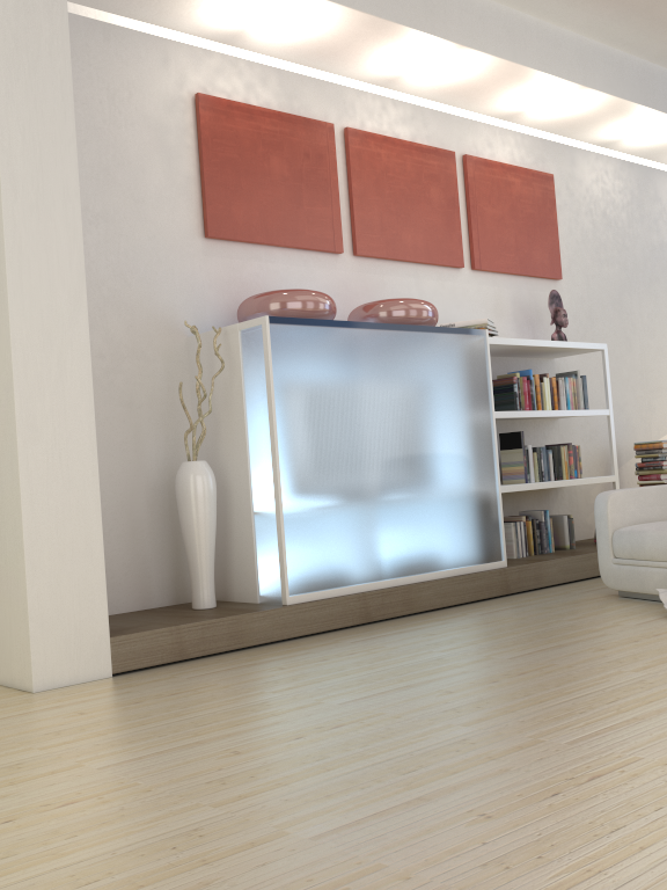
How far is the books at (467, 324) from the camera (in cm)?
661.9
